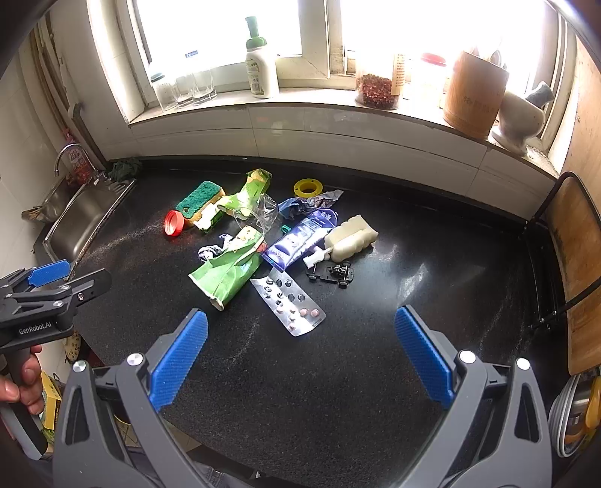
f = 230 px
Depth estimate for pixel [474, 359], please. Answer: From the viewpoint of this photo, pixel [474, 359] is 6.0 centimeters away.
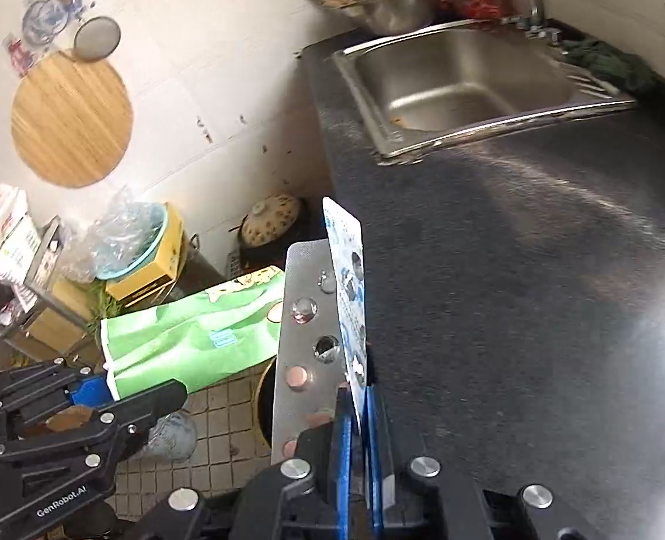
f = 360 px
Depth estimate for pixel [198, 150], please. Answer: From the viewpoint of this photo, pixel [198, 150] is 108.3 centimeters away.
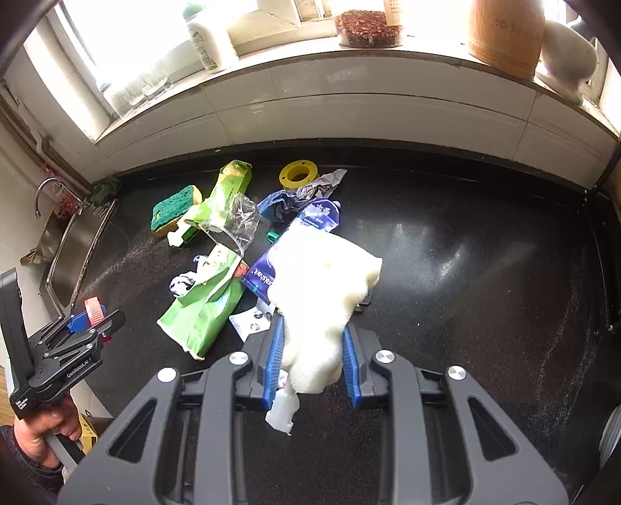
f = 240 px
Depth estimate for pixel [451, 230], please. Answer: From the viewpoint of this photo, pixel [451, 230] is 25.9 centimeters away.
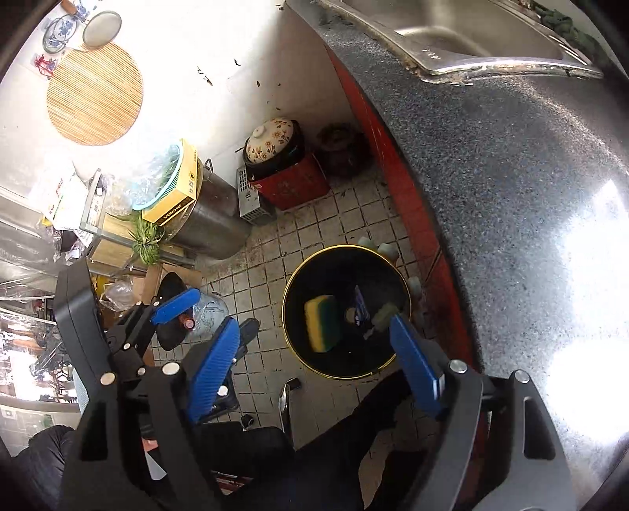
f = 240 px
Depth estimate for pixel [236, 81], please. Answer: From the viewpoint of this photo, pixel [236, 81] is 69.0 centimeters away.
